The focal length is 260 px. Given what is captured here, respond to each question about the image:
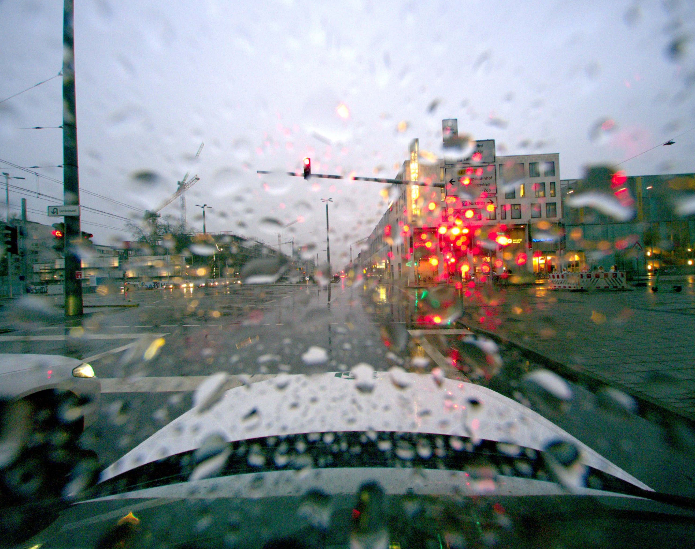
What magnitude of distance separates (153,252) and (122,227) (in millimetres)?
85267

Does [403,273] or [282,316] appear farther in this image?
[403,273]

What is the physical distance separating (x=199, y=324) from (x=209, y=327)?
71cm

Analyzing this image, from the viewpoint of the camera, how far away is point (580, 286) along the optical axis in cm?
1505

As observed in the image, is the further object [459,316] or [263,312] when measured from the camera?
[263,312]

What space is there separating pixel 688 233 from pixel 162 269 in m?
115

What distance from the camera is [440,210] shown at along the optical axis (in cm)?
1080

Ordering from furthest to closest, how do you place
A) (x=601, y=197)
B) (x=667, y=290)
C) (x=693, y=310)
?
(x=601, y=197), (x=667, y=290), (x=693, y=310)

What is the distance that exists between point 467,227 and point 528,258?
11749mm

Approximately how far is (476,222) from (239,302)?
42.5 metres

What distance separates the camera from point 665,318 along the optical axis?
6589mm

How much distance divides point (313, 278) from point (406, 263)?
18217 mm

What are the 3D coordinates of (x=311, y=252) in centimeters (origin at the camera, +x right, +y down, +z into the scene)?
(-626, -309, 3970)

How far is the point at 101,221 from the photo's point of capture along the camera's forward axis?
34.9ft

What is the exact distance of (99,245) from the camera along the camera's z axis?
10.6 m

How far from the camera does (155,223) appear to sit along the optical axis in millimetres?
74636

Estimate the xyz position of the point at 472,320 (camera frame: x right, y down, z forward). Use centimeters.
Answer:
(365, 143, 791)

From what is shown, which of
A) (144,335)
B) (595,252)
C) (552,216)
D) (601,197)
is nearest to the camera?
(144,335)

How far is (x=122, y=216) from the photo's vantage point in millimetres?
10977

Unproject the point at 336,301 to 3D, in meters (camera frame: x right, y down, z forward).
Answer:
(-0.90, 1.54, 14.32)

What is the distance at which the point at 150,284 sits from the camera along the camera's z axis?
212 ft

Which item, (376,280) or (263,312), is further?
(376,280)

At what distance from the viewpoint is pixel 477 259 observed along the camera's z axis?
166 feet
